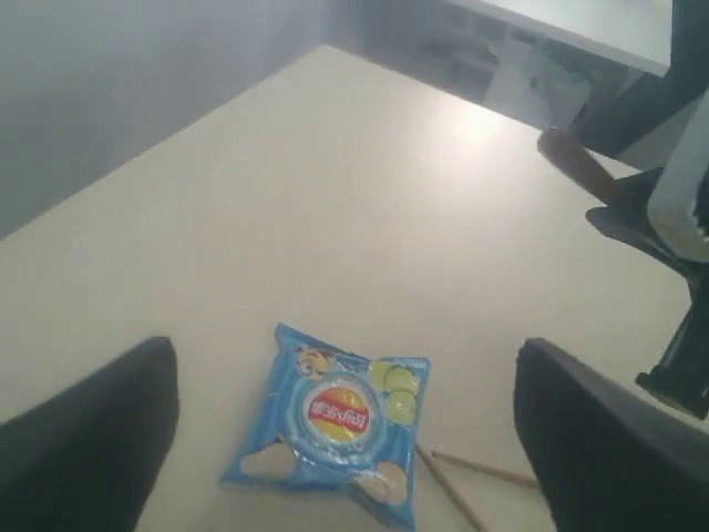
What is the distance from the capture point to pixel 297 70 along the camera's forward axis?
780mm

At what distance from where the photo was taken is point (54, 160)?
739mm

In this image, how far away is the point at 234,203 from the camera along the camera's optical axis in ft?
1.817

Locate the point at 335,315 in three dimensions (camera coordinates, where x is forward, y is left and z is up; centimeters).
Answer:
(47.0, 1.6, -6.3)

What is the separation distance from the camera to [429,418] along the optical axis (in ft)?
1.359

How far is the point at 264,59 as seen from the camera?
1069mm

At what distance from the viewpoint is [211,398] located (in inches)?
15.64

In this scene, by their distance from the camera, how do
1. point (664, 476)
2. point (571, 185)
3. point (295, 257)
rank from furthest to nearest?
point (571, 185) → point (295, 257) → point (664, 476)

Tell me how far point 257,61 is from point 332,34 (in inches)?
11.01

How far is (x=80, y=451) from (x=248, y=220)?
18.44 inches

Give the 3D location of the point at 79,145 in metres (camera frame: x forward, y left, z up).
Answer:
(0.765, 0.381, 0.133)

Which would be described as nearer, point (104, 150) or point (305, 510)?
point (305, 510)

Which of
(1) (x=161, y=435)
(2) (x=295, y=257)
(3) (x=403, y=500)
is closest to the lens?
(1) (x=161, y=435)

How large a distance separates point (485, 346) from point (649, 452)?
411 millimetres

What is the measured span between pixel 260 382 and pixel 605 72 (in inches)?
44.29

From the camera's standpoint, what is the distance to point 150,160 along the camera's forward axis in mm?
582

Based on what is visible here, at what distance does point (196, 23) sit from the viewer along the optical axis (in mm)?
869

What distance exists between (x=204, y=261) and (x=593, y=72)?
1.070m

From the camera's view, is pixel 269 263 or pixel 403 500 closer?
pixel 403 500

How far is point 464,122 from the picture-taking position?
750 mm

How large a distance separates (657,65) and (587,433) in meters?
1.126

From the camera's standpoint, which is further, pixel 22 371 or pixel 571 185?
pixel 571 185

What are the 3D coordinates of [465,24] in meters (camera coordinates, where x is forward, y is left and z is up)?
(1.282, -0.262, 0.506)
